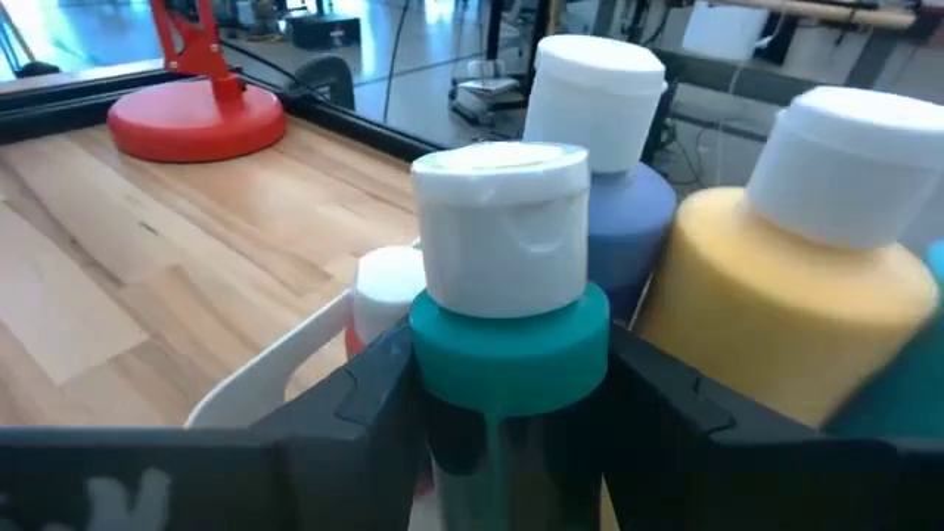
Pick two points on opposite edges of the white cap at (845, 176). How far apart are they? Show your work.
True size ≈ 3.2 cm
Edge pixels: (818, 241), (881, 93)
Apparent size = √((881 - 818)² + (241 - 93)²) = 161 px
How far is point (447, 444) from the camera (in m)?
0.082
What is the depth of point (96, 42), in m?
3.246
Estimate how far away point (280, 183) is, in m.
0.382
